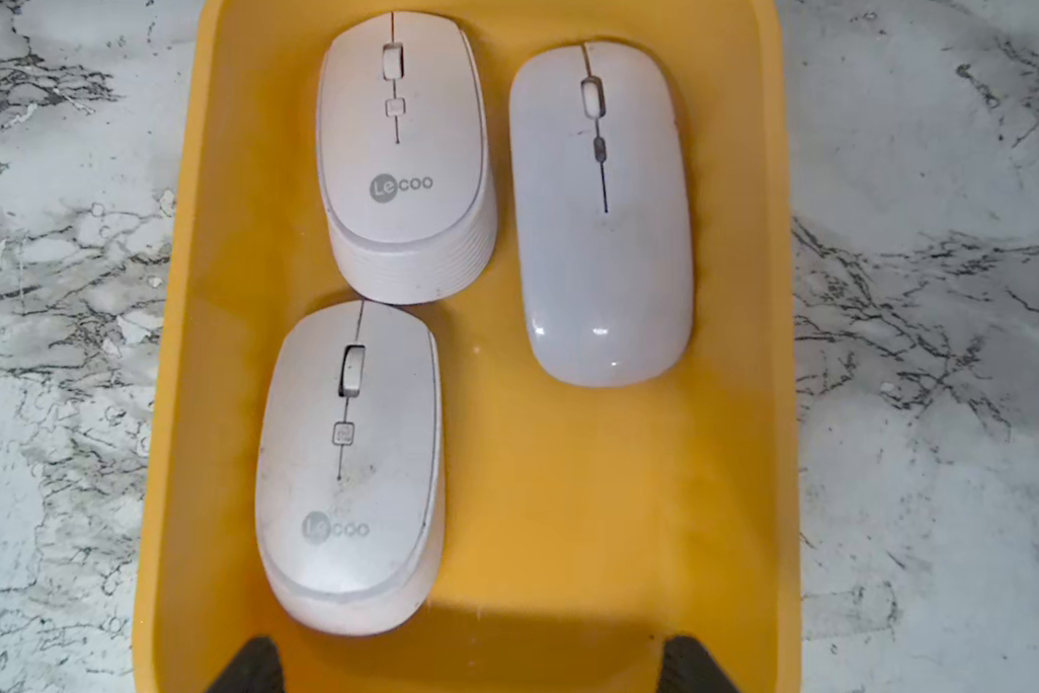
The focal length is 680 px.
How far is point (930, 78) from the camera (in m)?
0.249
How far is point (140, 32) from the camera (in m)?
0.270
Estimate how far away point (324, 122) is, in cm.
22.5
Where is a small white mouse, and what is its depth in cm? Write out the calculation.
Position in the image: (591, 111)
Opposite edges: (586, 43), (618, 385)
Size in pixels = sqrt((618 - 586)**2 + (385 - 43)**2) = 343 px
True size ~ 10.3 cm
Distance from the camera = focal length * true size / size in pixels = 680 * 10.3 / 343 = 20.4 cm
